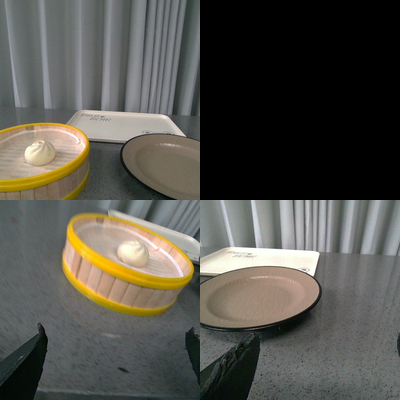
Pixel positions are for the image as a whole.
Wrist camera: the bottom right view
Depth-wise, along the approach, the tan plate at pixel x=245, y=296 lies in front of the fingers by 21 centimetres.
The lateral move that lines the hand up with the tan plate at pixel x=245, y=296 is 14 centimetres left.
